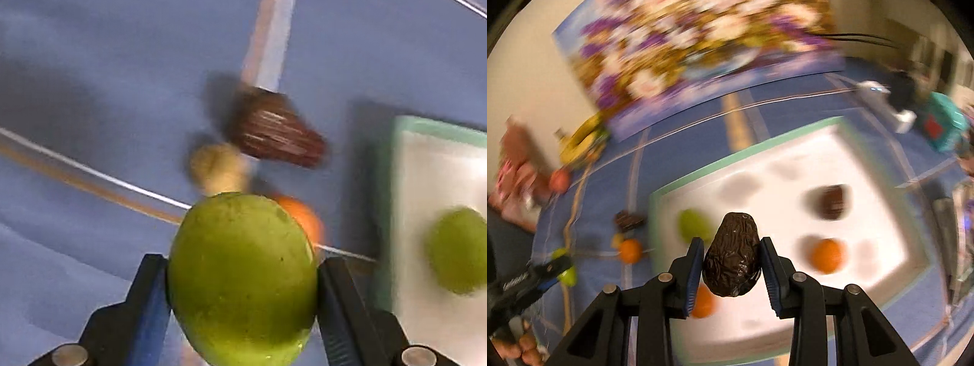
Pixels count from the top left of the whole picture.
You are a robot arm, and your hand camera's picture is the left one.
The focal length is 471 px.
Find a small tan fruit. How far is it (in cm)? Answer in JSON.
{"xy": [219, 167], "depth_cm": 20.8}
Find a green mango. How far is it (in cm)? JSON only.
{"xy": [242, 287], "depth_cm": 9.9}
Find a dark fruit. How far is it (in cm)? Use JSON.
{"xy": [277, 133], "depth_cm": 21.5}
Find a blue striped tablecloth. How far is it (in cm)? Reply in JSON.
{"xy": [0, 64], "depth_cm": 20.7}
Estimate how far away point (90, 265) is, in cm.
19.2
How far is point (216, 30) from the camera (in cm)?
25.1
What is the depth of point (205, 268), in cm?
10.1
